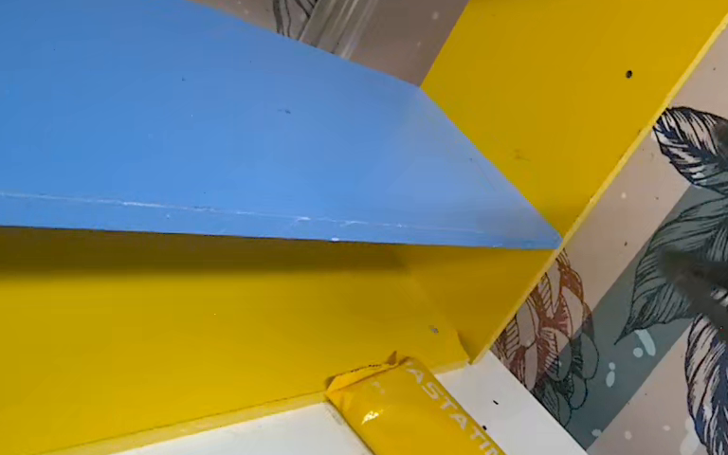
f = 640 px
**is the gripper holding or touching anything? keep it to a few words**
nothing that i can see

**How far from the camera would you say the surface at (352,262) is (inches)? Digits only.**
23.3

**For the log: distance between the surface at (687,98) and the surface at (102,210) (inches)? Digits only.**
19.2

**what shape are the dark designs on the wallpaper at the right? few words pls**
leaf and flower shapes

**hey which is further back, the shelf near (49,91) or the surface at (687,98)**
surface at (687,98)

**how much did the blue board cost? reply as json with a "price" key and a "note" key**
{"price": null, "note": "can't tell the price from a photo"}

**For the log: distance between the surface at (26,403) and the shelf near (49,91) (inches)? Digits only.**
5.4

